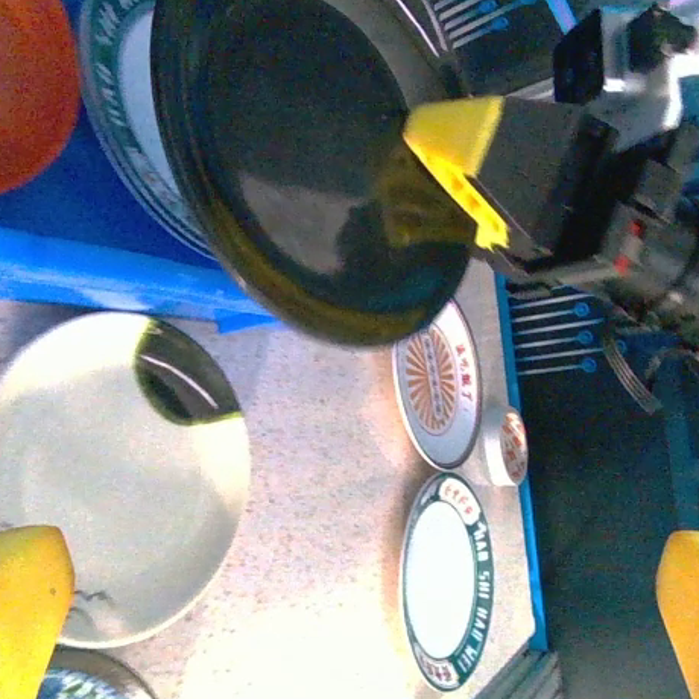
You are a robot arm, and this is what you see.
- For someone being photographed and looking back at this camera, is the blue plastic bin at pixel 85,208 on their left or right?
= right
- Which way should the gripper drift, right or left, to steer clear of the blue plastic bin at pixel 85,208?
= right
